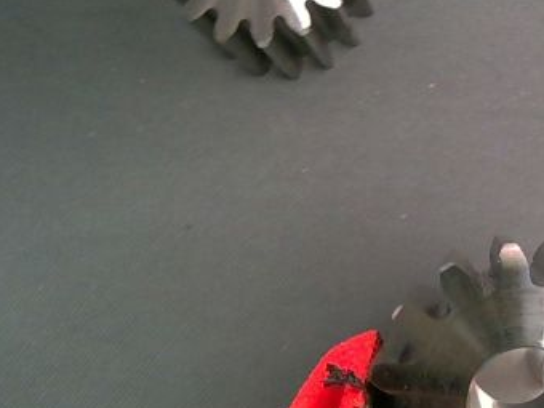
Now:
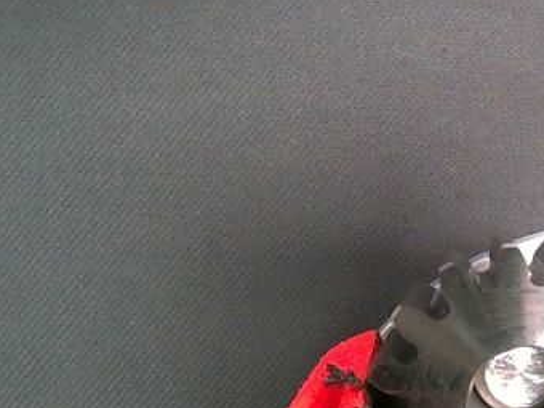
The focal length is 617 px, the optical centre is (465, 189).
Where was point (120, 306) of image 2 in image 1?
[276, 335]
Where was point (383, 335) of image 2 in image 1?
on the gripper
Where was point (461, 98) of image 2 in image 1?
[525, 184]
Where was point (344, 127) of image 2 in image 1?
[440, 205]
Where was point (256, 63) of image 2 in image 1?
[378, 159]
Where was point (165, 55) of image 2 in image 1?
[313, 154]
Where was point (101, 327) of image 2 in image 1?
[261, 351]
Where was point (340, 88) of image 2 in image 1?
[437, 178]
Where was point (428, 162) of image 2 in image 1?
[500, 231]
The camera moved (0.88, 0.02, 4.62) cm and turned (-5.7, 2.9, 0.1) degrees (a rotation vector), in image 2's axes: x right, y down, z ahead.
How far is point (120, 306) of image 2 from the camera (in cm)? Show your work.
Match in image 1: (276, 335)
Lens distortion: small
Corrected for the turn = (276, 335) rotated by (5.7, -2.9, -0.1) degrees = (245, 274)
Parallax in x = 245 - 120 = 125 px
Pixels from centre = 245 - 465 = -220 px
Depth = (focal length × move right - pixels from centre × move ahead) / parallax = (617 × 0.88 - (-220) × 4.62) / 125 = (542.96 - (-1016.4)) / 125 = 1559.36 / 125 = 12.5 cm
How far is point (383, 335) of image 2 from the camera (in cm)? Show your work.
Match in image 1: it moves with the camera, so can't triangulate
Estimated depth ≈ 9.1 cm
